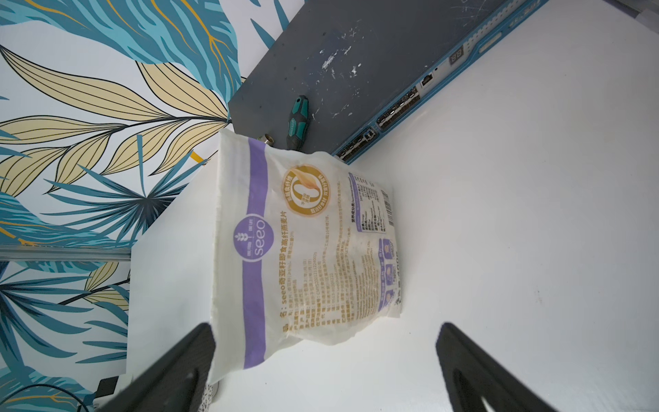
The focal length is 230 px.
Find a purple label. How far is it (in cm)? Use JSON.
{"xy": [252, 233], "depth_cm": 16.4}
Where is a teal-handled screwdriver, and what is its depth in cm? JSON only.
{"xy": [298, 116], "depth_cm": 33.4}
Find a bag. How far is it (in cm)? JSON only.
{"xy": [307, 279], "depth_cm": 18.2}
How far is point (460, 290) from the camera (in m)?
0.242
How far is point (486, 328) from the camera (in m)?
0.224
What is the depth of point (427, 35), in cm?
27.0
